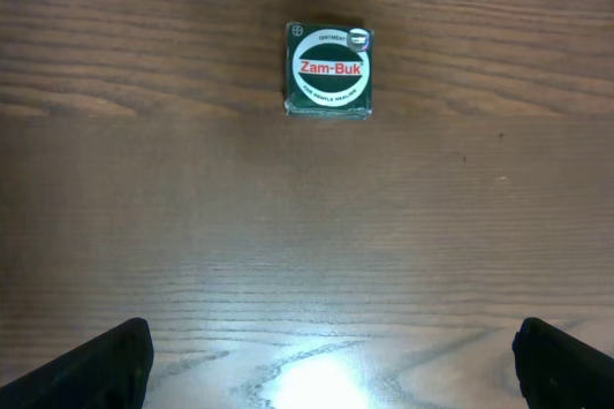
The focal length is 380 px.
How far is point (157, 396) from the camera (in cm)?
28.5
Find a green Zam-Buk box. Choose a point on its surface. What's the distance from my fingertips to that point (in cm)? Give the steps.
Where the fingertips would meet: pixel (327, 341), depth ≈ 9.5 cm
Green Zam-Buk box: pixel (330, 50), depth ≈ 26.9 cm
Forward = object depth − fingertip depth = 26.9 − 9.5 = 17.4 cm
Right of the fingertips ≈ 0.0 cm
Down from the fingertips ≈ -14.8 cm
Distance = √(forward² + right² + down²) = √(17.4² + 0.0² + (-14.8)²) = 22.8 cm
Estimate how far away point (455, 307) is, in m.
0.312
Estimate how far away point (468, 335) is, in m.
0.314
